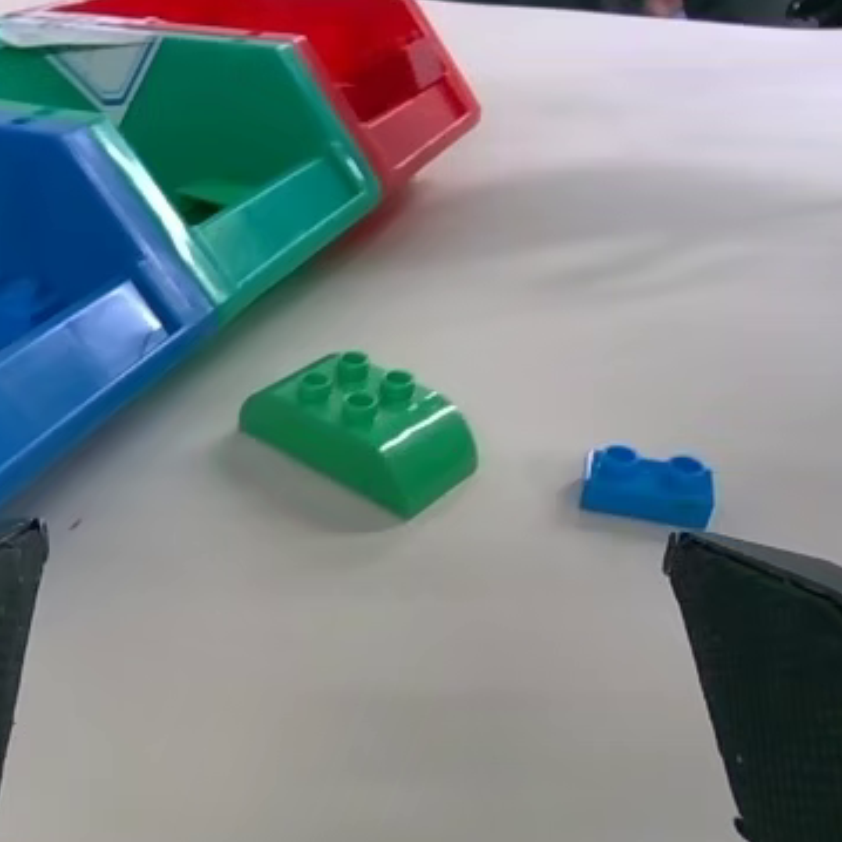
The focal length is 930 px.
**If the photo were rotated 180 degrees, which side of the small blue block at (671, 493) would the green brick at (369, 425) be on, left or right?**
Right.

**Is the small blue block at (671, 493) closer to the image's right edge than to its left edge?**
Yes.

